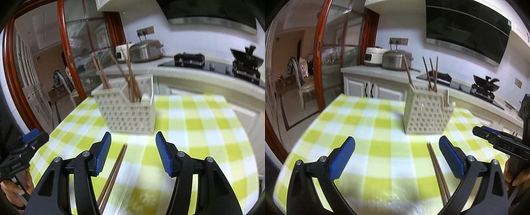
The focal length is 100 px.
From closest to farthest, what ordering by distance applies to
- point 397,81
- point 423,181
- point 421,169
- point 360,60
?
point 423,181 → point 421,169 → point 397,81 → point 360,60

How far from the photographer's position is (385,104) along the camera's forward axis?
1.606 ft

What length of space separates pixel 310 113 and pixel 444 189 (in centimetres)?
213.2

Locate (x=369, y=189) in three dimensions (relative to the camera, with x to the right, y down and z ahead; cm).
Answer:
(-5.5, 16.3, 15.3)

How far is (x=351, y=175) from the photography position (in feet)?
0.569

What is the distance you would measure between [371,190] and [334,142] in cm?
17.0

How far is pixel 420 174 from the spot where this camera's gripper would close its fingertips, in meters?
0.148

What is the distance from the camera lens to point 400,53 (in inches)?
33.50

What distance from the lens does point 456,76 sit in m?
1.005

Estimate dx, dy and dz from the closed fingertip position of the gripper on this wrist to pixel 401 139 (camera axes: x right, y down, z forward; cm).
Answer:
(1.3, 5.8, 17.0)

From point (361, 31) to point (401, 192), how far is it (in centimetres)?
162.4

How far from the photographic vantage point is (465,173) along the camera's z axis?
0.175ft

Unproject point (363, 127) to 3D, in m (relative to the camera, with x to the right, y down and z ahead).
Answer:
(-0.110, 0.062, 0.322)

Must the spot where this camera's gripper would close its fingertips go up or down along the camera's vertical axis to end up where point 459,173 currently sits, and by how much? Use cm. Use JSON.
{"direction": "down", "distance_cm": 1.8}

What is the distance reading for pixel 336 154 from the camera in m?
0.074

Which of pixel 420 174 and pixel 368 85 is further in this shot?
pixel 368 85

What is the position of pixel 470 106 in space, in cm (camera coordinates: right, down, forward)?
(49.5, -1.5, 56.2)

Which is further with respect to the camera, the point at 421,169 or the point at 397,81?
the point at 397,81

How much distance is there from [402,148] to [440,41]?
110.4 cm

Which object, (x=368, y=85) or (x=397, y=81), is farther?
(x=368, y=85)

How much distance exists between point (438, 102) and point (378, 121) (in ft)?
0.707

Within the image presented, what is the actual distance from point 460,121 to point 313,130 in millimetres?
631

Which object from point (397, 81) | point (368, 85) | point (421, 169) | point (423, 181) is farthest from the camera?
point (368, 85)

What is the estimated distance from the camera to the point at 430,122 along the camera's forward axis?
303 millimetres

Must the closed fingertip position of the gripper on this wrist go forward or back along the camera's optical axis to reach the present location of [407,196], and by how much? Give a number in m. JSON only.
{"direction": "forward", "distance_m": 0.020}

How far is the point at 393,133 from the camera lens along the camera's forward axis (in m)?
0.318

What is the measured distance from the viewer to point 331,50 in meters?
0.816
